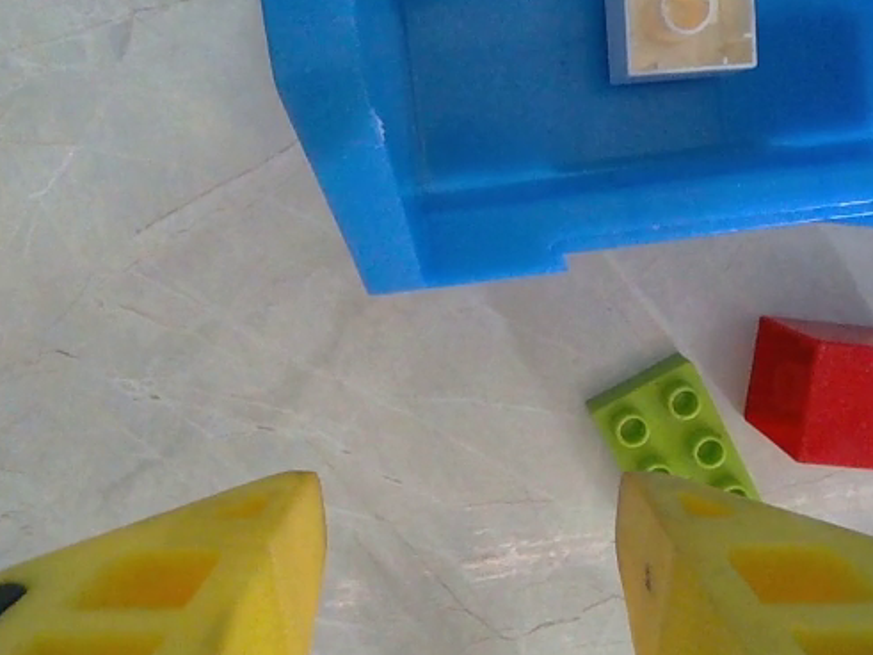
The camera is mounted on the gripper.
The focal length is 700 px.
Would a leftward swipe starting at the red lego near <852, 394>, as seen by the camera, head toward the green lego near <676, 422>? Answer: yes
If the robot grabbed at the view's centre and missed the green lego near <676, 422>, which way should the next attempt move, right or left? Answer: right
If you push the red lego near <852, 394> sideways from its right side, as seen from the camera, does it move away from the gripper or toward the gripper? Answer: toward the gripper
